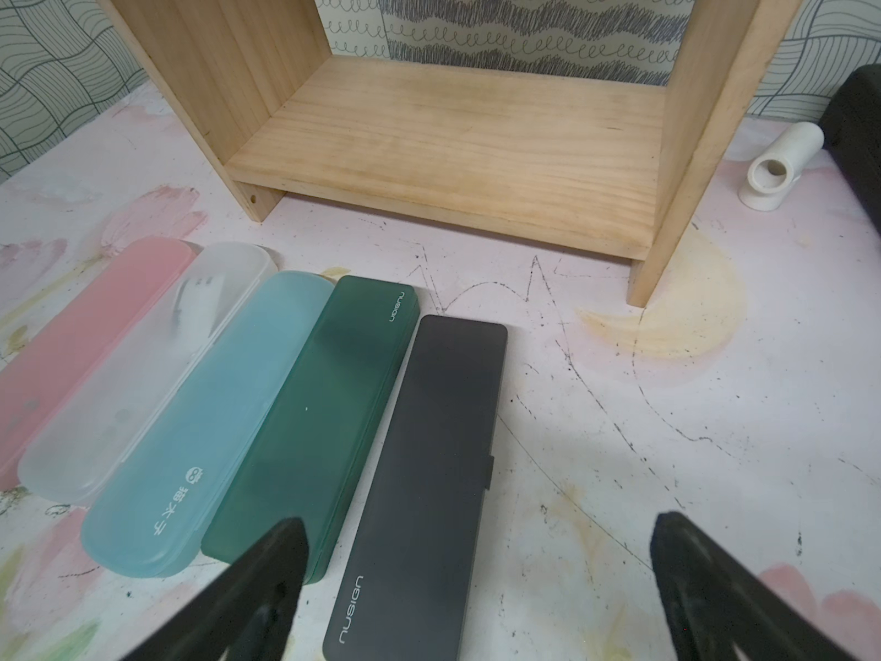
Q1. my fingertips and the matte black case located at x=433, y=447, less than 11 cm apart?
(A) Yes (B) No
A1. B

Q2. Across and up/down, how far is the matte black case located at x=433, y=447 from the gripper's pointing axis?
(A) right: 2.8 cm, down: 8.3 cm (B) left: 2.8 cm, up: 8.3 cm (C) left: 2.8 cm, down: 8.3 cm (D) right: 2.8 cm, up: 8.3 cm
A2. C

